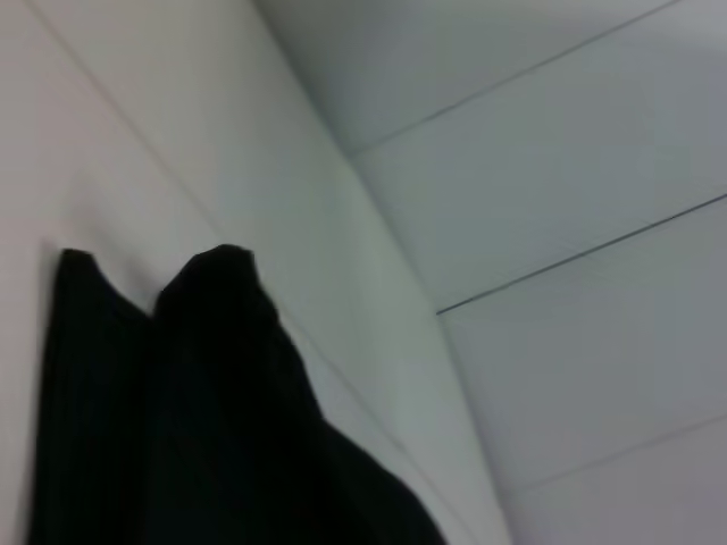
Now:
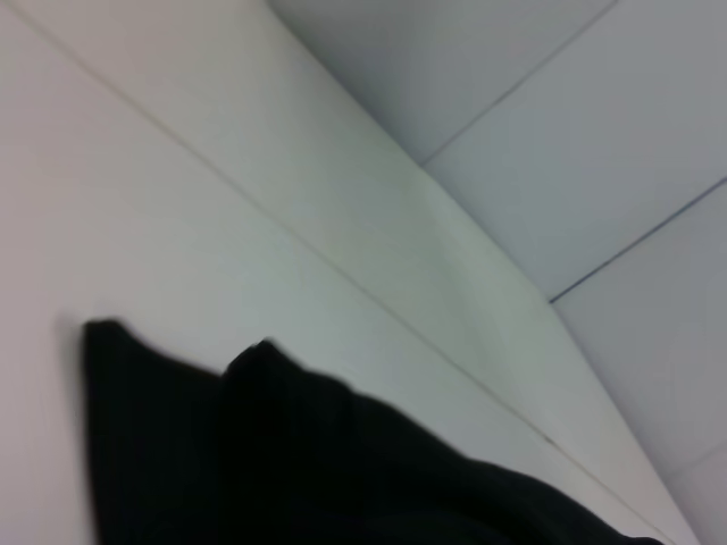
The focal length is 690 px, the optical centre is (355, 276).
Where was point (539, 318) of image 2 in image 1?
[422, 327]
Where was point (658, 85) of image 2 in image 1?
[580, 138]
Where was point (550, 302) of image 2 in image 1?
[437, 314]
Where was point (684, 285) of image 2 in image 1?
[558, 326]
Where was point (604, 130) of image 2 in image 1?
[523, 166]
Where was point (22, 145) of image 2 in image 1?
out of view
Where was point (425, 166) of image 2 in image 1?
[352, 158]
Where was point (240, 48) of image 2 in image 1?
[191, 1]
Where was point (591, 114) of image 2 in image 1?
[515, 149]
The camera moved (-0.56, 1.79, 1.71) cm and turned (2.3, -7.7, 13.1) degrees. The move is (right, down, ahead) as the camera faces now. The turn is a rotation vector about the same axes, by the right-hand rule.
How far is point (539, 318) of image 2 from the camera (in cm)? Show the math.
Same point in image 1: (422, 327)
Lens distortion: small
Without the rotation = (422, 327) rotated by (-2.3, 7.7, -13.1) degrees = (530, 329)
Disparity in y = 329 - 318 = 11 px
Pixels from centre = 329 - 276 = 53 px
Depth = (focal length * move down - pixels from centre * move ahead) / disparity = (690 * 1.79 - 53 * 1.71) / 11 = (1235.1 - 90.63) / 11 = 1144.47 / 11 = 104.0 cm
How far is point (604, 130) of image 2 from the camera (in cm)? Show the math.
Same point in image 1: (523, 166)
Lens distortion: small
Without the rotation = (523, 166) rotated by (-2.3, 7.7, -13.1) degrees = (595, 143)
Disparity in y = 143 - 130 = 13 px
Pixels from centre = 143 - 276 = -133 px
Depth = (focal length * move down - pixels from centre * move ahead) / disparity = (690 * 1.79 - (-133) * 1.71) / 13 = (1235.1 - (-227.43)) / 13 = 1462.53 / 13 = 112.5 cm
